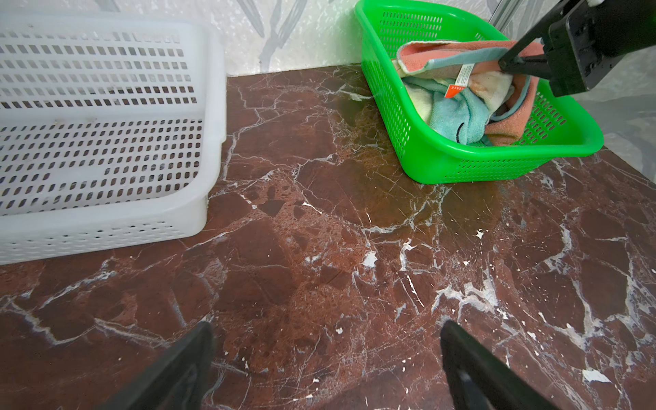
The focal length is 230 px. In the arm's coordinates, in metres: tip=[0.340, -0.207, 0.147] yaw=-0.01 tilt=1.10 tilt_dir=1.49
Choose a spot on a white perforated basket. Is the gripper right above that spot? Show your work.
White perforated basket: at (112, 87)
Where the gripper would land: (303, 362)
Offset right in the image ≈ -0.263 m
Offset up in the image ≈ 0.275 m
Image right, in the arm's axes = (cos(yaw), sin(yaw)) = (cos(-0.01), sin(-0.01)) = (1.000, -0.010)
Image up, in the arm's axes = (-sin(yaw), cos(yaw)) = (0.010, 1.000)
Move = offset right * image right + offset up * image up = -0.263 * (1.000, -0.010) + 0.275 * (0.010, 1.000) = (-0.260, 0.278) m
New position = tip + move = (0.340, -0.207) + (-0.260, 0.278) = (0.080, 0.071) m
Distance to move = sqrt((-0.260)^2 + 0.278^2) = 0.381 m
Lined up (within 0.02 m)? 0.381 >= 0.02, so no
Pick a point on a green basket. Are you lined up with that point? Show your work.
Green basket: at (563, 133)
Where the gripper would land: (303, 362)
Offset right in the image ≈ 0.341 m
Offset up in the image ≈ 0.244 m
Image right, in the arm's axes = (cos(yaw), sin(yaw)) = (cos(-0.01), sin(-0.01)) = (1.000, -0.010)
Image up, in the arm's axes = (-sin(yaw), cos(yaw)) = (0.010, 1.000)
Move = offset right * image right + offset up * image up = 0.341 * (1.000, -0.010) + 0.244 * (0.010, 1.000) = (0.343, 0.241) m
New position = tip + move = (0.340, -0.207) + (0.343, 0.241) = (0.683, 0.034) m
Distance to move = sqrt(0.343^2 + 0.241^2) = 0.419 m
Lined up (within 0.02 m)? 0.419 >= 0.02, so no
